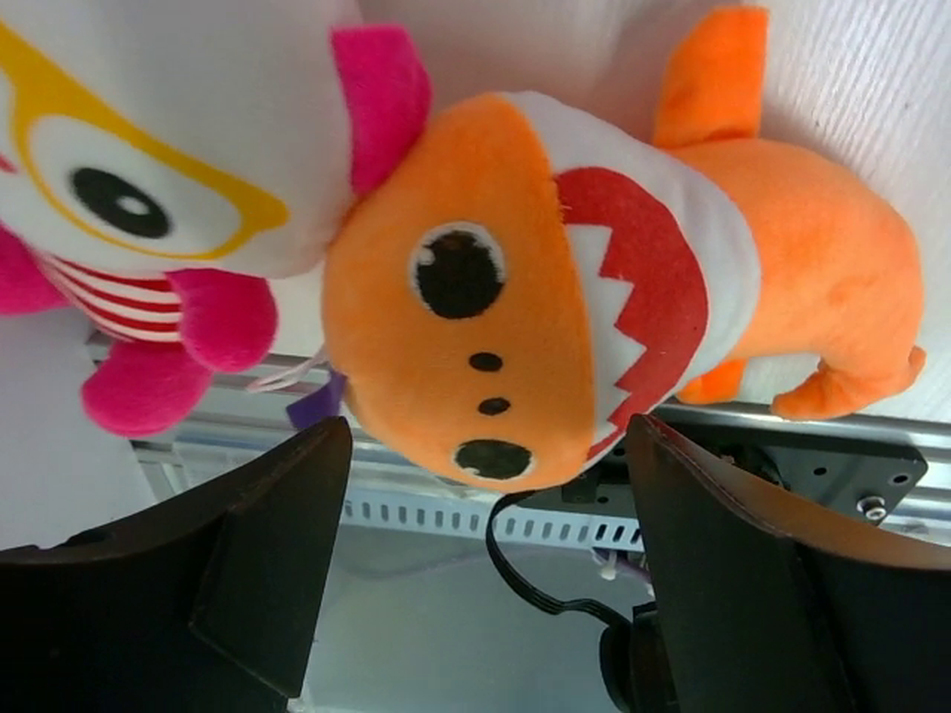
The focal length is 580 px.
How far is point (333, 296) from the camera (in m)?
0.152
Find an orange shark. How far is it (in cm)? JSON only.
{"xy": [550, 274], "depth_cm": 12.9}
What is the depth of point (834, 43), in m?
0.171
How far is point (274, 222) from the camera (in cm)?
14.1
